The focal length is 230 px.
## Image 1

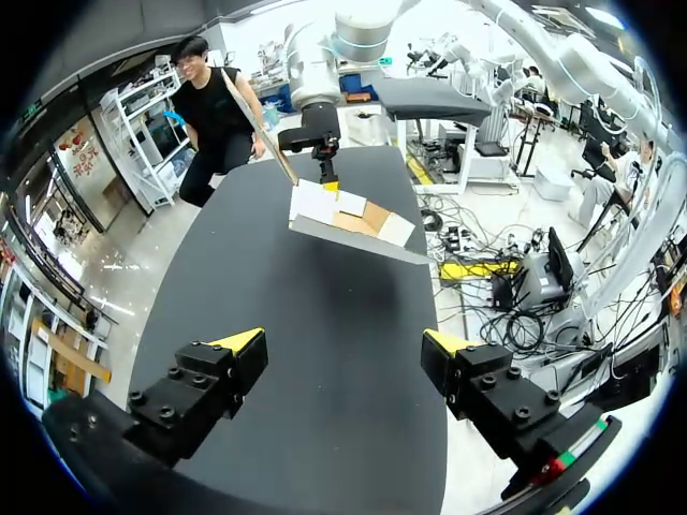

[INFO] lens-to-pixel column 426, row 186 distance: 5.4 feet
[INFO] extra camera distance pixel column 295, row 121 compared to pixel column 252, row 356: 10.9 feet
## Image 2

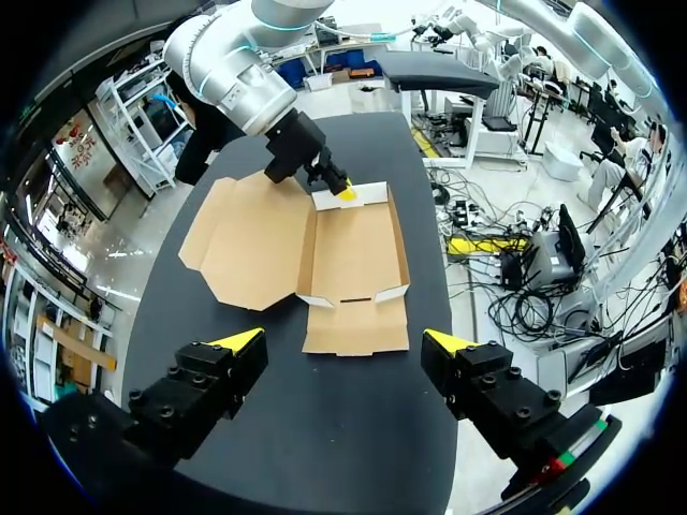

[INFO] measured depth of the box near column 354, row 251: 1.2 feet
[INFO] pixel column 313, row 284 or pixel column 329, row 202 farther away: pixel column 329, row 202
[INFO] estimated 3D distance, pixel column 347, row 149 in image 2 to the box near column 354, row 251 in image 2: 1.0 feet
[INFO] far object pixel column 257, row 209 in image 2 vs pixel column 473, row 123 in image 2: pixel column 473, row 123 in image 2
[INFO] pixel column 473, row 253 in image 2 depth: 3.5 feet
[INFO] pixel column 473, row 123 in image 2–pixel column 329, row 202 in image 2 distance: 4.6 feet
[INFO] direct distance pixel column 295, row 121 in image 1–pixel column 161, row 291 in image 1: 12.5 feet
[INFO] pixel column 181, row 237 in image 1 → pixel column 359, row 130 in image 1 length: 7.0 feet
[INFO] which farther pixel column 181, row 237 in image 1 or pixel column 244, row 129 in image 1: pixel column 181, row 237 in image 1
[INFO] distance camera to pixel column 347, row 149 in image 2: 1.7 feet
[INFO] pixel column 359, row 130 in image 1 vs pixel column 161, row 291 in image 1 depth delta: 5.3 feet
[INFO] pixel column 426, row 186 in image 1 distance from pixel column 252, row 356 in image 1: 5.9 feet
